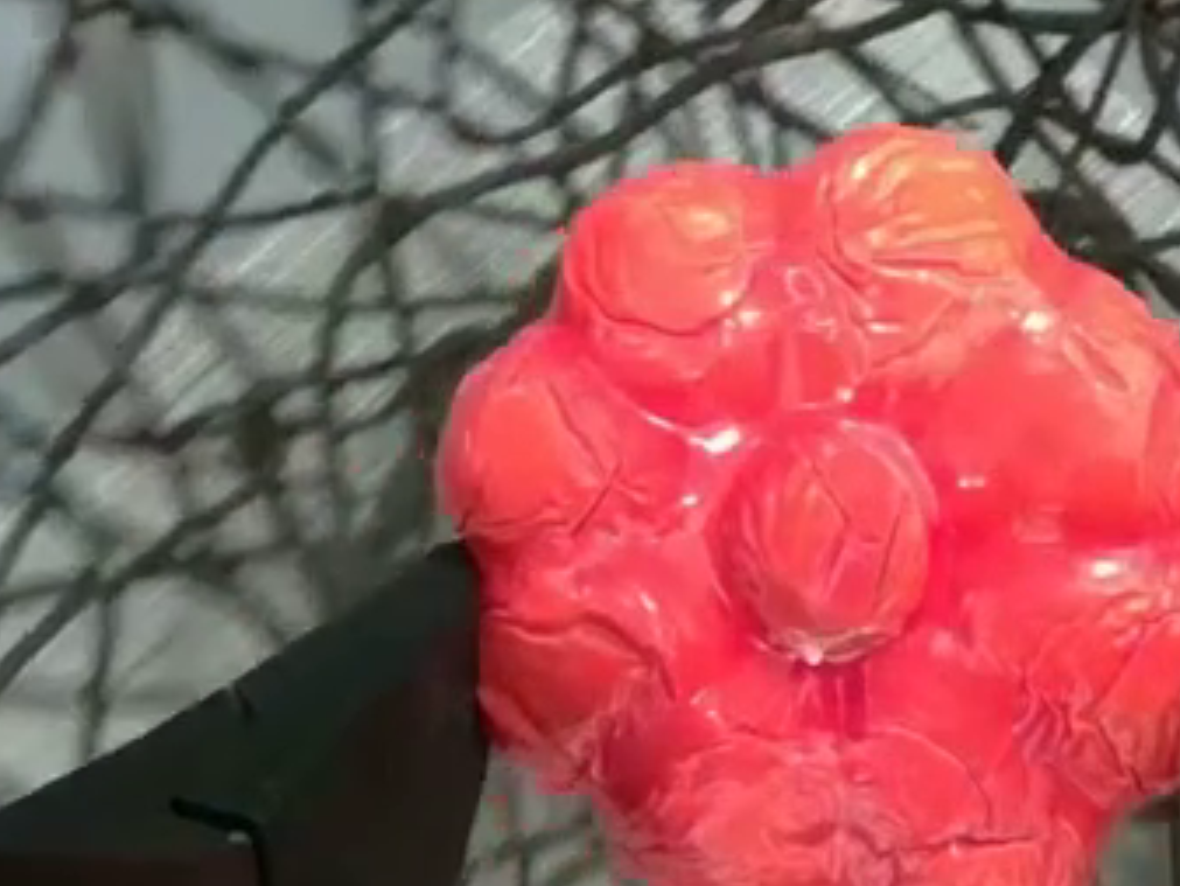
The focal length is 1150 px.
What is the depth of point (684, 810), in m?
0.089
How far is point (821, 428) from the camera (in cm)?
8.7
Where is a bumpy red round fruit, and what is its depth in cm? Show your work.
Position in the image: (835, 453)
Edges: (562, 284), (1123, 812)
Size in the image = sqrt((1123 - 562)^2 + (812 - 284)^2) = 770 px
Actual size: about 6.1 cm
Depth = focal length * actual size / size in the image = 1150 * 6.1 / 770 = 9.1 cm
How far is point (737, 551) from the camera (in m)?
0.087
